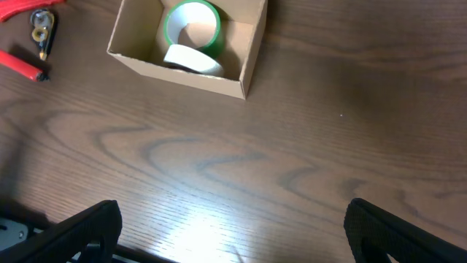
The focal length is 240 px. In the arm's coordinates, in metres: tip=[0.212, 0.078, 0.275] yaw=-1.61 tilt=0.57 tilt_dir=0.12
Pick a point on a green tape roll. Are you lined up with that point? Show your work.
Green tape roll: at (201, 13)
Where the gripper would land: (250, 176)
Error right in the image ≈ -0.079 m
Error up in the image ≈ 0.267 m
Image right, in the arm's axes = (cos(yaw), sin(yaw)) = (cos(-1.61), sin(-1.61)) = (-0.039, -0.999)
Image up, in the arm's axes = (-sin(yaw), cos(yaw)) = (0.999, -0.039)
Move = error right × image right + error up × image up = -0.079 × (-0.039, -0.999) + 0.267 × (0.999, -0.039) = (0.270, 0.069) m
Target = tip + move = (0.212, 0.078) + (0.270, 0.069) = (0.482, 0.147) m
Distance to move = √(0.270² + 0.069²) = 0.279 m
Lined up (within 0.02 m)? 0.279 ≥ 0.02, so no
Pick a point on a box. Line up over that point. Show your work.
Box: at (139, 46)
Where the gripper would land: (250, 176)
Error right in the image ≈ -0.176 m
Error up in the image ≈ 0.206 m
Image right, in the arm's axes = (cos(yaw), sin(yaw)) = (cos(-1.61), sin(-1.61)) = (-0.039, -0.999)
Image up, in the arm's axes = (-sin(yaw), cos(yaw)) = (0.999, -0.039)
Move = error right × image right + error up × image up = -0.176 × (-0.039, -0.999) + 0.206 × (0.999, -0.039) = (0.213, 0.168) m
Target = tip + move = (0.212, 0.078) + (0.213, 0.168) = (0.425, 0.246) m
Distance to move = √(0.213² + 0.168²) = 0.271 m
Lined up before the move (within 0.02 m)? 0.271 ≥ 0.02, so no
